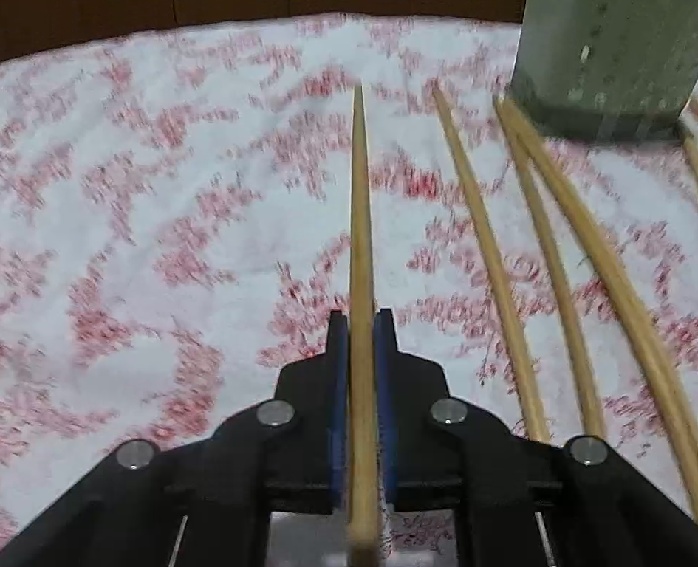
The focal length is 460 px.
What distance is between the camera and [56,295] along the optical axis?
0.185 meters

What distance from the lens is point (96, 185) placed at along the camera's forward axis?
0.226 metres

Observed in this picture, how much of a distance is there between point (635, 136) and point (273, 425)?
0.284m

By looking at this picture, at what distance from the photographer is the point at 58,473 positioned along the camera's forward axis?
0.461 feet

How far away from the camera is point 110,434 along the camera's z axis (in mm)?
152

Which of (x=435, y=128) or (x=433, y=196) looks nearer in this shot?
(x=433, y=196)

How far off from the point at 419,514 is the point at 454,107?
22.9cm

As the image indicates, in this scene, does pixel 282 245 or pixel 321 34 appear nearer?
pixel 282 245

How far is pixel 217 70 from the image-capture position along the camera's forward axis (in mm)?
289

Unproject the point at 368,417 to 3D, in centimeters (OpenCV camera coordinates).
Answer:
(0.5, 3.4, 11.0)

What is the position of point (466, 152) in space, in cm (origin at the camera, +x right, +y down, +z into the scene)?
(6.5, -7.1, 23.7)

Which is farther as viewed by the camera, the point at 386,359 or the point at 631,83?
the point at 631,83

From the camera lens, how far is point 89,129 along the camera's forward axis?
0.256 meters

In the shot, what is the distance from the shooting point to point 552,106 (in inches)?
9.09

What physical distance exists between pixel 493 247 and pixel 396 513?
121 mm

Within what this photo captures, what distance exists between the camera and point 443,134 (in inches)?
9.68

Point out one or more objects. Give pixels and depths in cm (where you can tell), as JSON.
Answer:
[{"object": "desk", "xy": [66, 249], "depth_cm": 20.1}, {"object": "grey-green perforated utensil holder", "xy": [614, 26], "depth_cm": 17.9}, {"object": "wooden chopstick", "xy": [360, 249]}]

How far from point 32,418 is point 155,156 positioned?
16.0 centimetres
